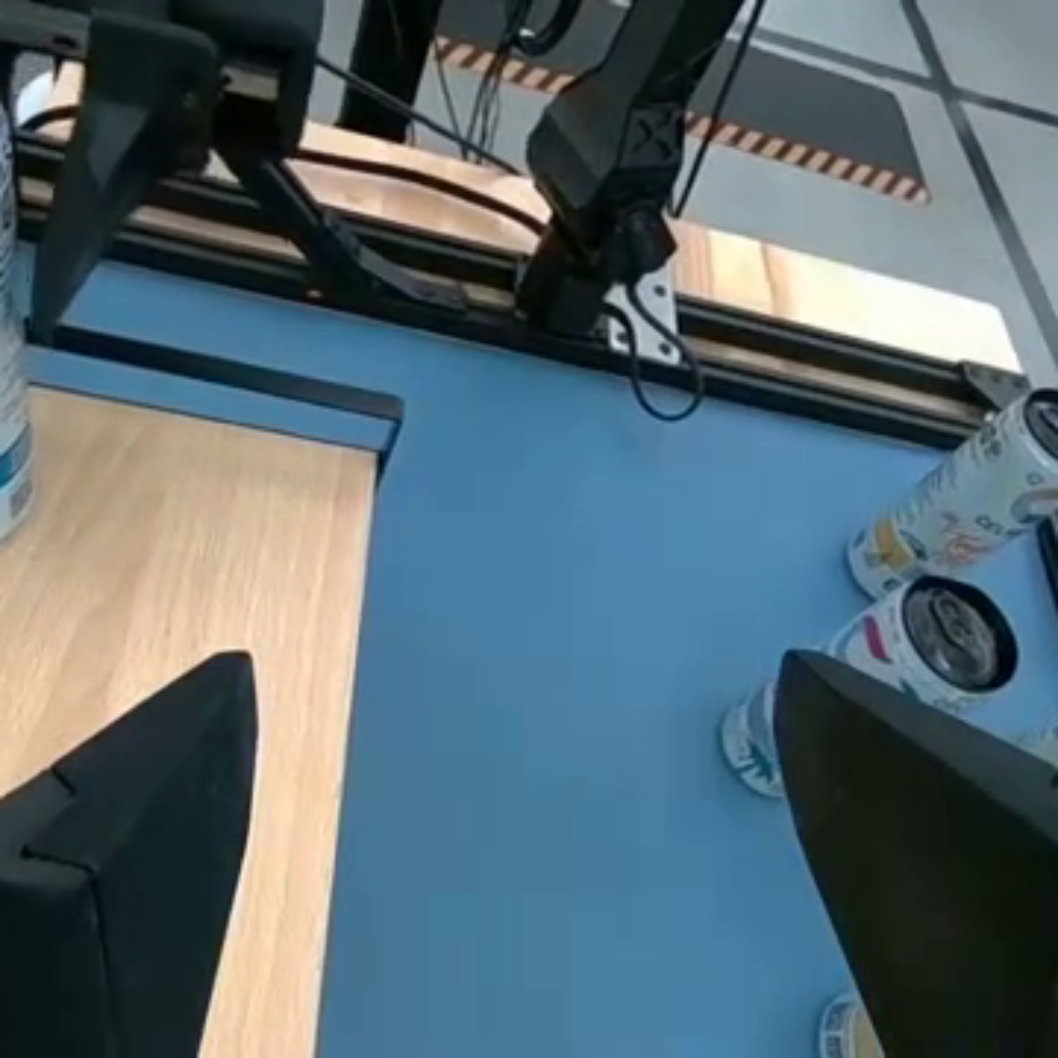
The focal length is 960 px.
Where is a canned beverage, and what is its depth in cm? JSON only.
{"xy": [1038, 454], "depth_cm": 47.7}
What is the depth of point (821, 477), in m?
0.639
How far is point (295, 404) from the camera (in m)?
0.356
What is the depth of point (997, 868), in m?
0.069
